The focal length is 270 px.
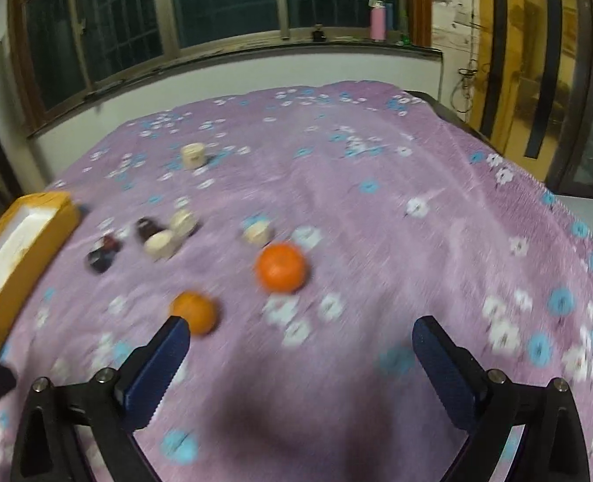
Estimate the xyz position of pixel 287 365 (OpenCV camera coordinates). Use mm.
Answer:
(-5, 72, 145)

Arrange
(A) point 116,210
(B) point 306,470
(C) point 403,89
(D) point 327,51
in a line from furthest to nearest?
(C) point 403,89, (D) point 327,51, (A) point 116,210, (B) point 306,470

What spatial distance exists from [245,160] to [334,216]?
0.541 feet

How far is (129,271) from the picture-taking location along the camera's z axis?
0.210m

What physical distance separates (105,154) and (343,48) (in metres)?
1.059

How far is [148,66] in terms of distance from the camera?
1.091m

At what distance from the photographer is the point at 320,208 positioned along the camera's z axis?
0.239 meters

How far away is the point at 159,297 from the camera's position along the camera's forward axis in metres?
0.188

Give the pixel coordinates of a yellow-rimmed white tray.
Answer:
(47, 222)

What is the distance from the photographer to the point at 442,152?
304 millimetres

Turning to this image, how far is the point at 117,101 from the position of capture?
3.614 ft

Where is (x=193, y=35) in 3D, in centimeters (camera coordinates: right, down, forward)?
(-54.0, -106.8, 101.9)

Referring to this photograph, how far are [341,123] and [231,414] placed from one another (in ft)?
1.284

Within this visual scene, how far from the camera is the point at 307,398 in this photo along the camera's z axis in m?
0.128

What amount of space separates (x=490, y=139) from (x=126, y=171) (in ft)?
4.694

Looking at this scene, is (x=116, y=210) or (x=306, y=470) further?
(x=116, y=210)

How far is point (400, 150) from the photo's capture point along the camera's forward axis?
0.998 feet

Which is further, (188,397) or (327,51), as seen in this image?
(327,51)
